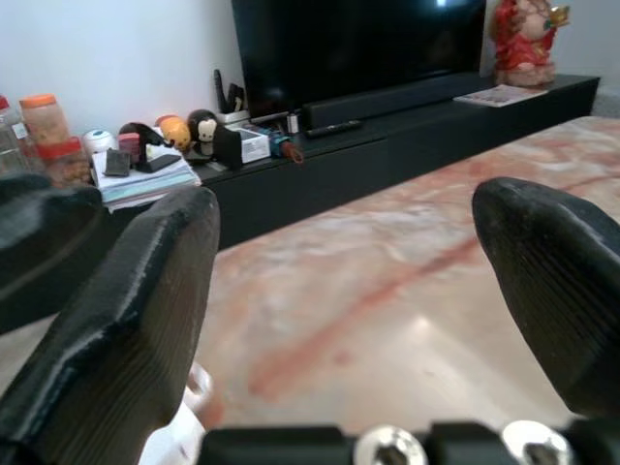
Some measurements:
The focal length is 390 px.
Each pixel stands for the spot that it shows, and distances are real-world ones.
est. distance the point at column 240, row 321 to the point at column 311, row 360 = 6.8 cm.
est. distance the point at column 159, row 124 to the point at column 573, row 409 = 128.7 cm.
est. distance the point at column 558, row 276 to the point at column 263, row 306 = 25.2 cm.
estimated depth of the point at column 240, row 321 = 29.1 cm.
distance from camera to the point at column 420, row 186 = 46.8 cm.
